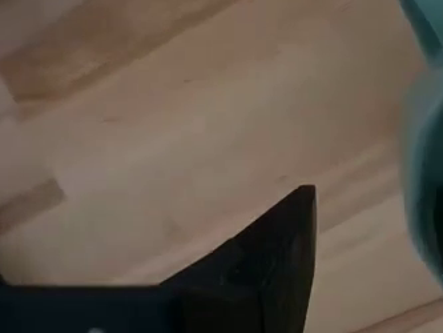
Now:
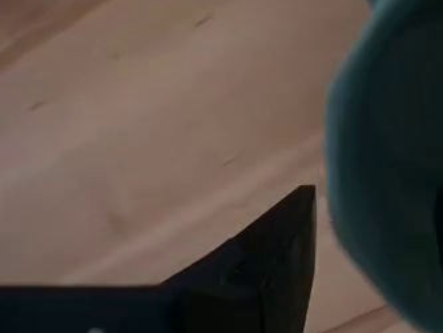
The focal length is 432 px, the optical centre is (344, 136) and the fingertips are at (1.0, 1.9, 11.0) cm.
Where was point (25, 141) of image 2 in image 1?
[100, 152]
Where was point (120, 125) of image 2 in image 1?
[186, 141]
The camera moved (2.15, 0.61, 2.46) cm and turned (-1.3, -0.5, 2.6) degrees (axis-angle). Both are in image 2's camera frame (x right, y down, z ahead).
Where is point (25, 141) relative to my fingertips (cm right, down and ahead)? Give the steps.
Match in image 1: (100, 152)
Lens distortion: small
Corrected for the turn = (100, 152) rotated by (1.3, 0.5, -2.6) degrees = (106, 153)
Disparity in x = 106 - 25 = 81 px
Pixels from centre = 106 - 344 = -238 px
Depth = (focal length * move right - pixels from centre * move ahead) / disparity = (432 * 2.15 - (-238) * 2.46) / 81 = (928.8 - (-585.48)) / 81 = 1514.28 / 81 = 18.7 cm
Right of the camera ≈ -14.0 cm
Down from the camera ≈ 0.3 cm
From the fingertips = (right, down, depth) - fingertips = (-14.0, 0.3, 18.7) - (1.0, 1.9, 11.0) = (-15.0, -1.6, 7.7) cm
Would closing now pinch that exact spot? no
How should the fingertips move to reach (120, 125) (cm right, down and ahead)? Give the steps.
Match in image 1: (186, 141)
Lens distortion: small
Corrected for the turn = (186, 141) rotated by (1.3, 0.5, -2.6) degrees = (190, 138)
Disparity in x = 190 - 120 = 70 px
Pixels from centre = 190 - 344 = -154 px
Depth = (focal length * move right - pixels from centre * move ahead) / disparity = (432 * 2.15 - (-154) * 2.46) / 70 = (928.8 - (-378.84)) / 70 = 1307.64 / 70 = 18.7 cm
Right of the camera = (x - centre x) * depth / focal length = (120 - 344) * 18.7 / 432 = -9.7 cm
Down from the camera = (y - centre y) * depth / focal length = (125 - 136) * 18.7 / 432 = -0.5 cm
From the fingertips = (right, down, depth) - fingertips = (-9.7, -0.5, 18.7) - (1.0, 1.9, 11.0) = (-10.7, -2.4, 7.7) cm
Would closing now pinch that exact spot? no
